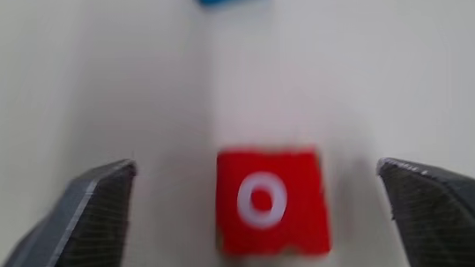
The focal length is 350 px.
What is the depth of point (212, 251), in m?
0.102
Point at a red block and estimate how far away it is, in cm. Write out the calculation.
Location: (271, 212)
Edge pixels: (216, 203), (325, 201)
Size in pixels = √((325 - 216)² + (203 - 201)²) = 109 px
Actual size ≈ 3.0 cm
Distance = focal length · actual size / size in pixels = 350 · 3.0 / 109 = 9.6 cm
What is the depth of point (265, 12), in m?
0.136
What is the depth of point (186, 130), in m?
0.120
